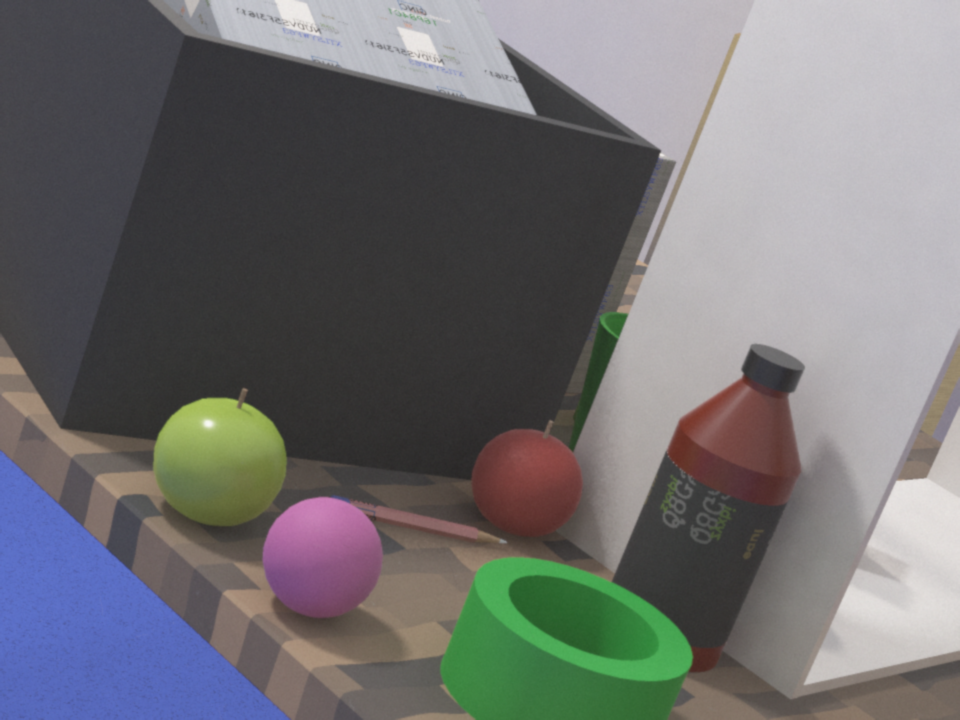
Please tell me the depth of the ball at <322, 557> as seen from the camera. Answer in centimetres. No need to be exact. Return JSON.
Answer:
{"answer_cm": 96}
Check whether the distance from the camera to the bottle at <717, 504> is below 200 cm. Return JSON.
Answer:
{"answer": true}
Please report the distance between the lens and point <637, 435>. Answer in centimetres. No need to be exact. Return JSON.
Answer:
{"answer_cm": 117}
